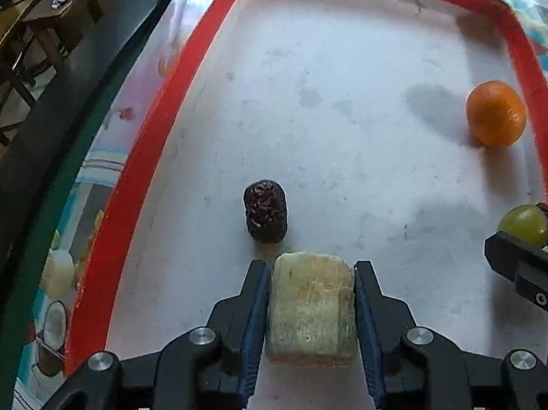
For an observer opposite the camera and looking at it, does the dark red date appear to the left of the green round fruit at (524, 225)?

No

If a wiper moved leftward across the whole photo, which would it pass later, the dark red date or the green round fruit at (524, 225)?

The dark red date

Would the pale cut sugarcane chunk need a longer hook than the dark red date to pull it in to the camera?

No

